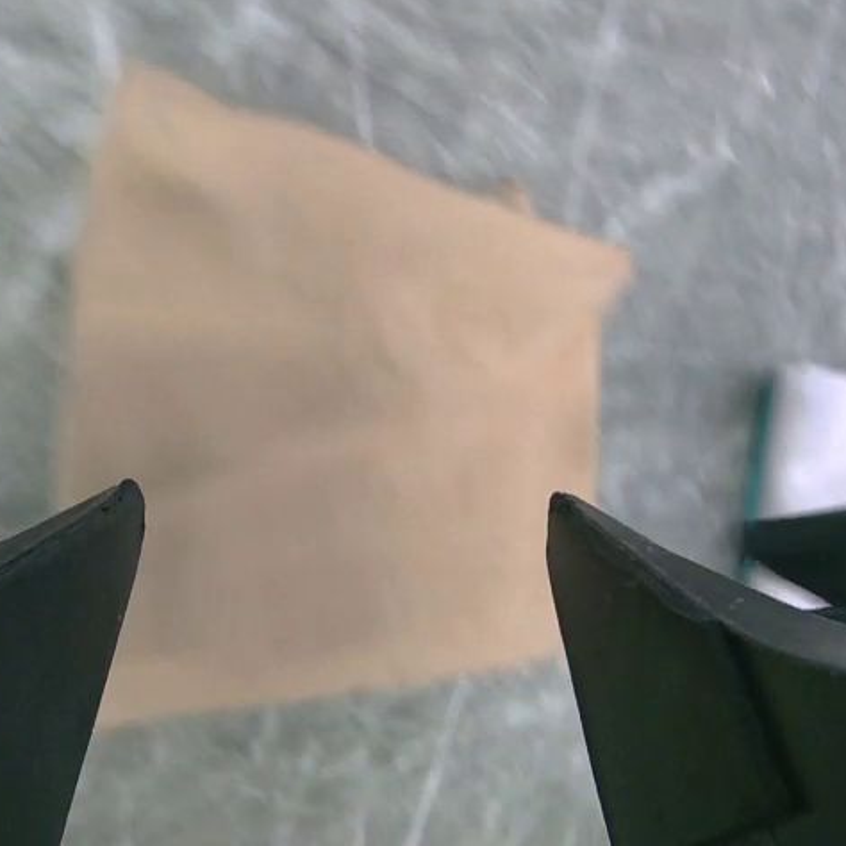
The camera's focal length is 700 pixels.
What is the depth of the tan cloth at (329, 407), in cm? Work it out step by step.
True size ~ 24.6 cm
Endpoints: (284, 699), (370, 154)
Size in the image = sqrt((370 - 284)**2 + (699 - 154)**2) = 552 px
Distance from the camera = focal length * true size / size in the image = 700 * 24.6 / 552 = 31.2 cm
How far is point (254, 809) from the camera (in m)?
0.307
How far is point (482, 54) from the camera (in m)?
0.339
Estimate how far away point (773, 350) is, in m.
0.499
